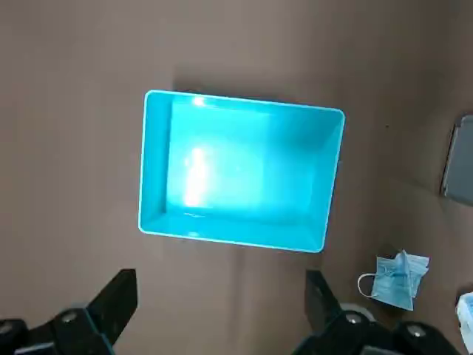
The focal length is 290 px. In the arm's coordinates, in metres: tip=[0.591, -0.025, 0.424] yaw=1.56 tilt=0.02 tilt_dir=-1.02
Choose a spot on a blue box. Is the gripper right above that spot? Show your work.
Blue box: pixel (239, 170)
Where the gripper would land: (240, 177)
Error right in the picture ≈ -0.003 m
Error up in the picture ≈ 0.015 m
Picture right, in the arm's axes = (cos(yaw), sin(yaw)) = (cos(1.56), sin(1.56)) = (0.011, 1.000)
Picture up, in the arm's axes = (-sin(yaw), cos(yaw)) = (-1.000, 0.011)
Move = error right × picture right + error up × picture up = -0.003 × (0.011, 1.000) + 0.015 × (-1.000, 0.011) = (-0.015, -0.003) m
New position = tip + move = (0.591, -0.025) + (-0.015, -0.003) = (0.576, -0.028) m
Length of the move = √((-0.015)² + (-0.003)²) = 0.015 m
Lined up (within 0.02 m)? 0.015 < 0.02, so yes
